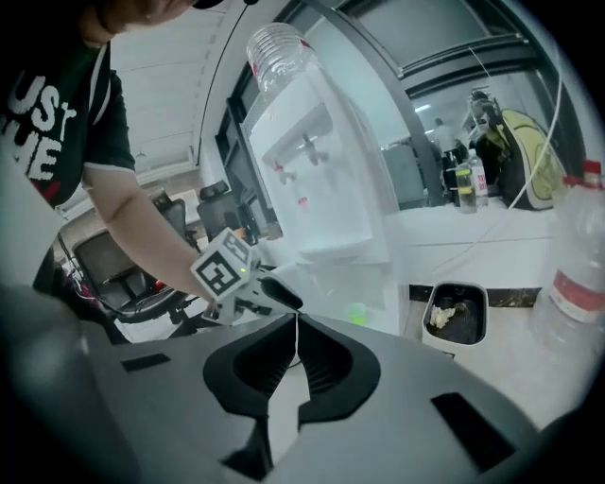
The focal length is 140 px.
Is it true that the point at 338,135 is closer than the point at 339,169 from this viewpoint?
Yes

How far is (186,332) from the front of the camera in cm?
69.6

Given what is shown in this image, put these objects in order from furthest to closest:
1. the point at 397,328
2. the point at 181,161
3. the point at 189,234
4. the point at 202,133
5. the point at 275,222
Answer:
the point at 181,161, the point at 202,133, the point at 275,222, the point at 189,234, the point at 397,328

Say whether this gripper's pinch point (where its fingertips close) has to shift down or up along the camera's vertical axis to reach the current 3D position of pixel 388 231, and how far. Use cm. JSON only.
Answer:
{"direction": "up", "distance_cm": 7.7}

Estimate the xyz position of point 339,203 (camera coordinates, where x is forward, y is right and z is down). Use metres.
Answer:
(0.305, 0.084, -0.087)

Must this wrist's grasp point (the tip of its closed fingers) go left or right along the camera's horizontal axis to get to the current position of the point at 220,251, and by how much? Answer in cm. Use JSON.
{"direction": "left", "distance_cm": 9.6}

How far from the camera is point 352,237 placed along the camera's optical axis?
30.2 cm

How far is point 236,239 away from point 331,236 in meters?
0.22

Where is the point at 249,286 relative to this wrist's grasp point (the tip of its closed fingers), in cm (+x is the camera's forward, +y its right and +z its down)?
(9.2, -7.0, 1.2)

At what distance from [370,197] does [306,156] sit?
0.17m

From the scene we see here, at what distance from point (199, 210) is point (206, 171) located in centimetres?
158.8

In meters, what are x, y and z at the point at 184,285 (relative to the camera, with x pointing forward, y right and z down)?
(0.194, -0.194, 0.070)

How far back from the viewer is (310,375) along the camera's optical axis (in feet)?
0.26

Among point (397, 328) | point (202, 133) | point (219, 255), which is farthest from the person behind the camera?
point (202, 133)

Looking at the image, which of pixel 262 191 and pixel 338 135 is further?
pixel 262 191

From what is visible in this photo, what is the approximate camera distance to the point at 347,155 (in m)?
0.24

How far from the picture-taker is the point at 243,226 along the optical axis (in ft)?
4.73

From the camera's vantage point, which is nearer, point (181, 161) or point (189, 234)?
point (189, 234)

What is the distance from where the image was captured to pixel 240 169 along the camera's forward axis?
2071 mm

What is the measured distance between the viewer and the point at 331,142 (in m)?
0.25

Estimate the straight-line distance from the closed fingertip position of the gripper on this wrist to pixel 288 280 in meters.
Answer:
0.38

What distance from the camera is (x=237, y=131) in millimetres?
1537

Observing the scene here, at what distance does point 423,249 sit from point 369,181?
1.435ft

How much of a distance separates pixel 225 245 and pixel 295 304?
17.6 cm

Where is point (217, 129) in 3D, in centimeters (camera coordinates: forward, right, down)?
(195.7, -151.3, -205.7)

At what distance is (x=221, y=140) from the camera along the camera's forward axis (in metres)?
2.15

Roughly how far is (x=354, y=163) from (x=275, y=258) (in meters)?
1.31
